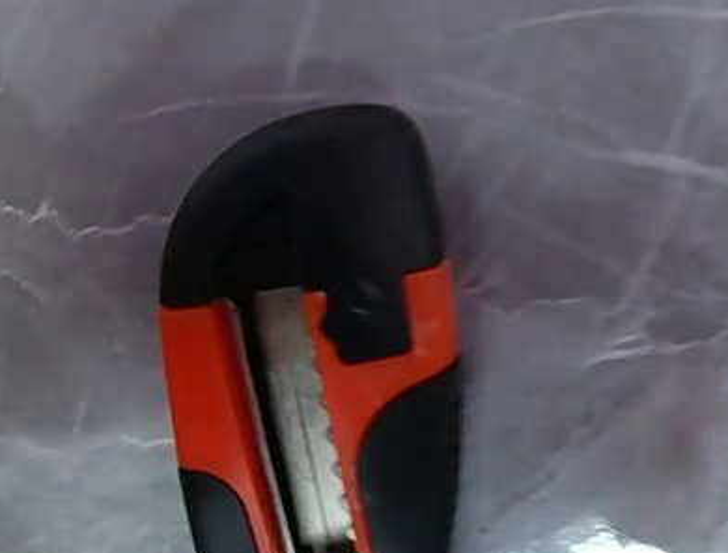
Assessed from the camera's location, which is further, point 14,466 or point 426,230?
point 14,466

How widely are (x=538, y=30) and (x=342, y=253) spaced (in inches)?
1.54

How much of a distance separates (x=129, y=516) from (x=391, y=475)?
0.183ft

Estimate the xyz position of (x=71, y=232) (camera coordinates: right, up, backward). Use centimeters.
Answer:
(-4.6, 0.7, -11.8)

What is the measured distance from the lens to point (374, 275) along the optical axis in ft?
0.307

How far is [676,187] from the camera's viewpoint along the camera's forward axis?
9.9 centimetres

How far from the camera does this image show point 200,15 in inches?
4.19

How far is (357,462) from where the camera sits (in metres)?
0.097

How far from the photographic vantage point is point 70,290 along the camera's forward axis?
4.73 inches

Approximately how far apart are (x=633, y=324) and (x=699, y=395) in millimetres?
15

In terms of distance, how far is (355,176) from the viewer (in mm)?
93

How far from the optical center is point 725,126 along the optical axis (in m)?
0.096

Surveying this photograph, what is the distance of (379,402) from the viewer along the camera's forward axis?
96 millimetres

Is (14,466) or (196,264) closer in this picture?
(196,264)

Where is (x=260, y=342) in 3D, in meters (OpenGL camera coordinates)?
(-0.014, -0.009, -0.107)

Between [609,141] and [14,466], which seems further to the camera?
[14,466]

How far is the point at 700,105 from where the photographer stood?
3.78 inches

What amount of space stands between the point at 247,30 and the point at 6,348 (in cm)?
6.8

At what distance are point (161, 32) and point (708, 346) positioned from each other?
0.296 feet

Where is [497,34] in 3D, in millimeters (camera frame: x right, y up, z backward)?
(18, 32, -99)

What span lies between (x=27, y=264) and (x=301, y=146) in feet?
0.186
